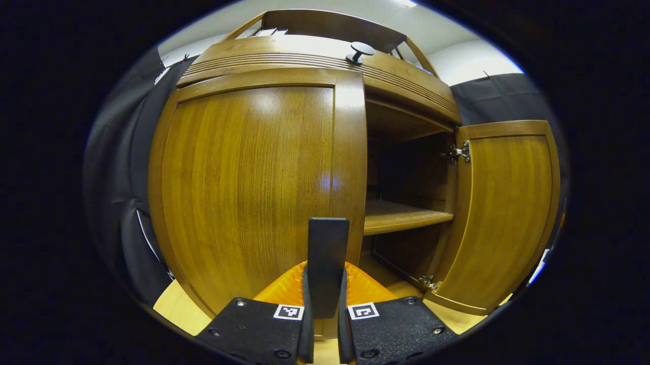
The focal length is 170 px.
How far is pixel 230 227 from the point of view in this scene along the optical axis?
0.148 meters

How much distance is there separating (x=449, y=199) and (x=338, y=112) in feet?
1.063

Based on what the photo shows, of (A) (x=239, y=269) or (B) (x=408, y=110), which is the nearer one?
(A) (x=239, y=269)

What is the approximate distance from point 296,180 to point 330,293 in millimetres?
124

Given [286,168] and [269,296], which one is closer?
[269,296]

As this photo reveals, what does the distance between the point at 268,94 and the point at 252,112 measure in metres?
0.029

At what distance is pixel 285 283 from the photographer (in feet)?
0.301

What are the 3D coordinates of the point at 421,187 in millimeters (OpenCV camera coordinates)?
(263, 7, 382)

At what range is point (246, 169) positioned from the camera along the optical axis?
0.149m

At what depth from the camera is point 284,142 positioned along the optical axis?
0.152 m

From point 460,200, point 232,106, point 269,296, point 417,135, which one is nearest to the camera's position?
point 269,296

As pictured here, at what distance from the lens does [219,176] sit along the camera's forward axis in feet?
0.468

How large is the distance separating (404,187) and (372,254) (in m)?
0.385

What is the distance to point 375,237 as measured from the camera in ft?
2.068

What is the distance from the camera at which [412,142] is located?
41.2 cm

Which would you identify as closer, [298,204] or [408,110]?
[298,204]

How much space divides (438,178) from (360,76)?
31.8 centimetres

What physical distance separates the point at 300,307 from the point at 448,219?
34.1cm

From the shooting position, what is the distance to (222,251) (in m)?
0.147

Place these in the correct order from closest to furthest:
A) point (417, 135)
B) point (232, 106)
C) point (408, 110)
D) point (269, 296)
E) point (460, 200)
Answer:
point (269, 296)
point (232, 106)
point (408, 110)
point (460, 200)
point (417, 135)

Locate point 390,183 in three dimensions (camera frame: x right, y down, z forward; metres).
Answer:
(0.230, -0.005, 0.522)

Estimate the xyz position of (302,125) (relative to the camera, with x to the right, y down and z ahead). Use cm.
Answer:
(-2.1, -6.7, 15.1)

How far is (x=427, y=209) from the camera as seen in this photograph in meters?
0.352
